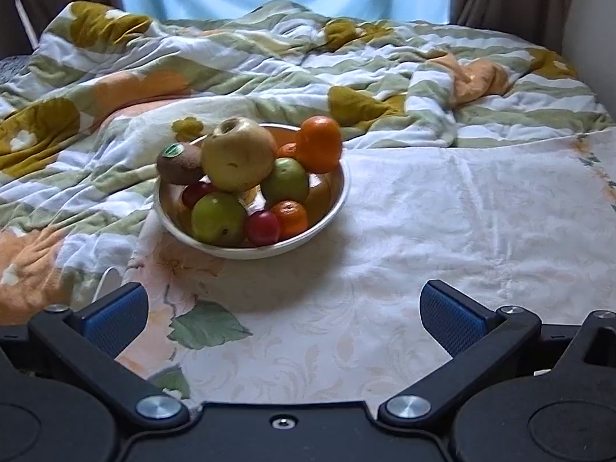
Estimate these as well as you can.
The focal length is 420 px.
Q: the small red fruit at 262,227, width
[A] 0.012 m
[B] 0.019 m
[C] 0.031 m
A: [C]
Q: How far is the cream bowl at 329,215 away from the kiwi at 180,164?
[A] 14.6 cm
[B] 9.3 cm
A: [A]
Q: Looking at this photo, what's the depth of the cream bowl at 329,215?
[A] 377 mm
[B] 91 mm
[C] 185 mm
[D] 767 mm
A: [A]
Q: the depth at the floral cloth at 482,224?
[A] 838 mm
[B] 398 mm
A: [B]
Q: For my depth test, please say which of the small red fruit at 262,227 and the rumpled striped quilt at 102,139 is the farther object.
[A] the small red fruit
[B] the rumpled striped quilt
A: [B]
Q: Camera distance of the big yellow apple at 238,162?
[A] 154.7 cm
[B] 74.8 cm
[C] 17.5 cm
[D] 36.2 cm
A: [D]
